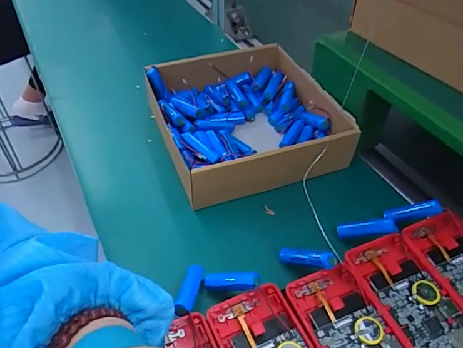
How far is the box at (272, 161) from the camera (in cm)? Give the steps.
Opposite edges: (171, 161), (350, 114)
True span ≈ 21.8 cm
Apparent span = sqrt((350 - 171)^2 + (161 - 114)^2) = 185 px
Focal length ≈ 400 px
Depth = focal length * true span / apparent span = 400 * 21.8 / 185 = 47.1 cm
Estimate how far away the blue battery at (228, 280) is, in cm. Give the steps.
Opposite edges: (203, 281), (260, 281)
True span ≈ 4.6 cm
Apparent span = 260 - 203 = 57 px
Depth = focal length * true span / apparent span = 400 * 4.6 / 57 = 32.3 cm
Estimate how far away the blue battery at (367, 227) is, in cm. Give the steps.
Opposite edges: (336, 231), (395, 225)
True span ≈ 5.5 cm
Apparent span = sqrt((395 - 336)^2 + (231 - 225)^2) = 59 px
Depth = focal length * true span / apparent span = 400 * 5.5 / 59 = 37.3 cm
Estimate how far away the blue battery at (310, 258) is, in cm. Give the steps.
Opposite edges: (278, 256), (336, 261)
True span ≈ 5.0 cm
Apparent span = sqrt((336 - 278)^2 + (261 - 256)^2) = 58 px
Depth = focal length * true span / apparent span = 400 * 5.0 / 58 = 34.5 cm
